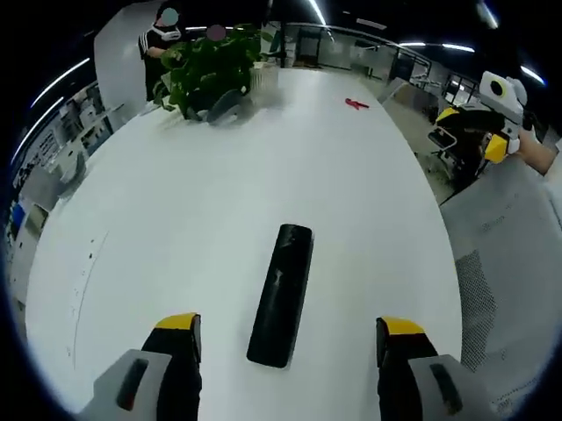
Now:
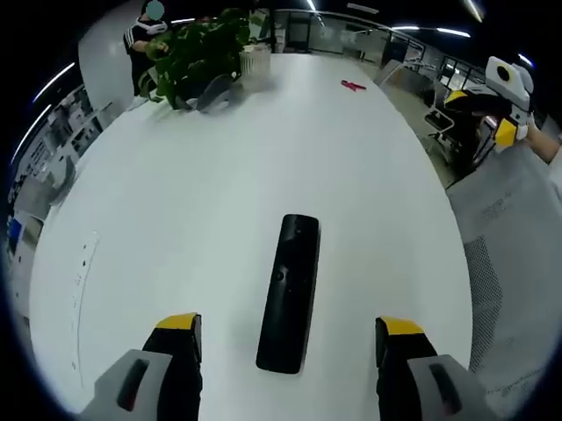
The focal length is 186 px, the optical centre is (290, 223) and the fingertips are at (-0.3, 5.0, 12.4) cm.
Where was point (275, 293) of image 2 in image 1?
[269, 293]
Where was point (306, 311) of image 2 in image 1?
[295, 311]
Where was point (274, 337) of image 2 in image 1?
[265, 333]
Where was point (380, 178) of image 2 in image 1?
[373, 193]
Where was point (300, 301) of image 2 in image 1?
[290, 302]
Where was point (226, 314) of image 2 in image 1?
[223, 310]
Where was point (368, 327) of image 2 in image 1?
[365, 327]
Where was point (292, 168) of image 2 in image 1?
[292, 181]
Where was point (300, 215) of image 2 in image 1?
[296, 225]
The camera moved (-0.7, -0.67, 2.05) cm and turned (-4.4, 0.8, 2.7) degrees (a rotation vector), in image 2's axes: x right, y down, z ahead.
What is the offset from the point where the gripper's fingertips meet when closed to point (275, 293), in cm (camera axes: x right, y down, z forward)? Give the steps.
Match in image 1: (269, 293)
Lens distortion: small
Corrected for the turn = (269, 293) rotated by (4.4, -0.8, -2.7) degrees = (270, 278)
Disparity in y = 278 - 293 = -15 px
Pixels from centre = 278 - 223 = 55 px
Depth = (focal length * move down - pixels from centre * move ahead) / disparity = (186 * (-0.67) - 55 * 2.05) / (-15) = (-124.62 - 112.75) / (-15) = -237.37 / (-15) = 15.8 cm
Right of the camera ≈ -1.3 cm
Down from the camera ≈ 6.3 cm
From the fingertips = (right, down, depth) - fingertips = (-1.3, 6.3, 15.8) - (-0.3, 5.0, 12.4) = (-1.0, 1.3, 3.4) cm
Is that point where the fingertips would close? no
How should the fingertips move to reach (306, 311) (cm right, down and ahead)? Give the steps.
Match in image 1: (295, 311)
Lens distortion: small
Corrected for the turn = (295, 311) rotated by (4.4, -0.8, -2.7) degrees = (296, 294)
Disparity in y = 294 - 311 = -17 px
Pixels from centre = 294 - 223 = 71 px
Depth = (focal length * move down - pixels from centre * move ahead) / disparity = (186 * (-0.67) - 71 * 2.05) / (-17) = (-124.62 - 145.55) / (-17) = -270.17 / (-17) = 15.9 cm
Right of the camera ≈ 1.5 cm
Down from the camera ≈ 8.2 cm
From the fingertips = (right, down, depth) - fingertips = (1.5, 8.2, 15.9) - (-0.3, 5.0, 12.4) = (1.8, 3.2, 3.5) cm
Is that point where the fingertips would close? no
